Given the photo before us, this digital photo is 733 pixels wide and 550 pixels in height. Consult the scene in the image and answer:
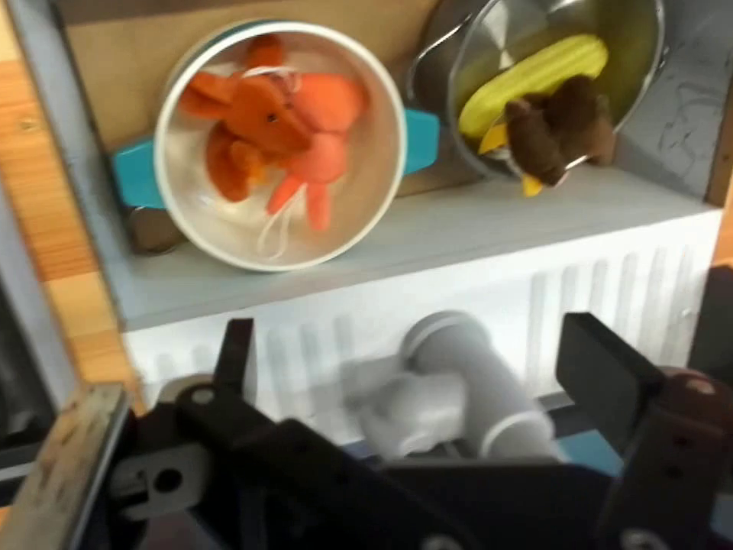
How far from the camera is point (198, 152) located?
0.936ft

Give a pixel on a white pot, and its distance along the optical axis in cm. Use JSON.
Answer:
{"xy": [280, 260], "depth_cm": 29.6}

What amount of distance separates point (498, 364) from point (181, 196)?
0.17 m

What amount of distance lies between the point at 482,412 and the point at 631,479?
170 mm

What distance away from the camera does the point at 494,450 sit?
0.24 meters

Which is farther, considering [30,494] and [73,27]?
[73,27]

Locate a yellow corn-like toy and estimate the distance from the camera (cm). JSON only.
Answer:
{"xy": [536, 77], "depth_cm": 33.3}

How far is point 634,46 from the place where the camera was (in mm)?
320

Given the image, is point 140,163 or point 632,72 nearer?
point 140,163

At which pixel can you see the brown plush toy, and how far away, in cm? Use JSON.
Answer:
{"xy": [556, 127], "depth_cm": 31.5}

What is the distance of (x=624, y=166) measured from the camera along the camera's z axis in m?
0.38

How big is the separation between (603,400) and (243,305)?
0.18 meters

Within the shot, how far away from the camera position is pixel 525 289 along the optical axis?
311 millimetres

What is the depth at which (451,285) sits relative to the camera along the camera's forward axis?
297 mm

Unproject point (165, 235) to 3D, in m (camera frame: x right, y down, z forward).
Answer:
(-0.122, -0.024, 0.330)

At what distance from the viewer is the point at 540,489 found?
8.9 cm

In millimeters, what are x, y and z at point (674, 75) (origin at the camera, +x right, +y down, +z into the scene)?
(168, -110, 324)

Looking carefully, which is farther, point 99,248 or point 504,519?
point 99,248

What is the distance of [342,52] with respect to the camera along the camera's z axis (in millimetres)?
266
